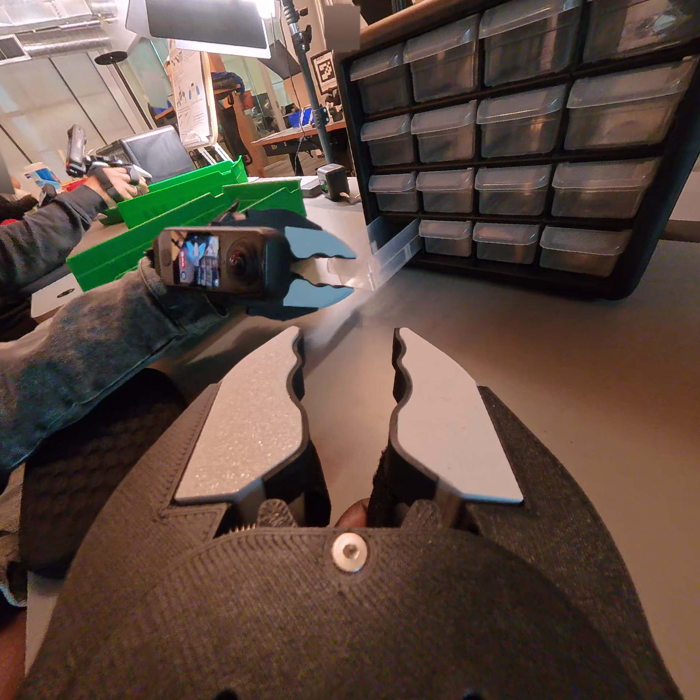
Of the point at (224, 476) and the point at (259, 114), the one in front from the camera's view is the point at (224, 476).
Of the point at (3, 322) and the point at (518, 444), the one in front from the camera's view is the point at (518, 444).
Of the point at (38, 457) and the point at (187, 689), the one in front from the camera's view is the point at (187, 689).
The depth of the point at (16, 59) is four hundred twenty-four centimetres.
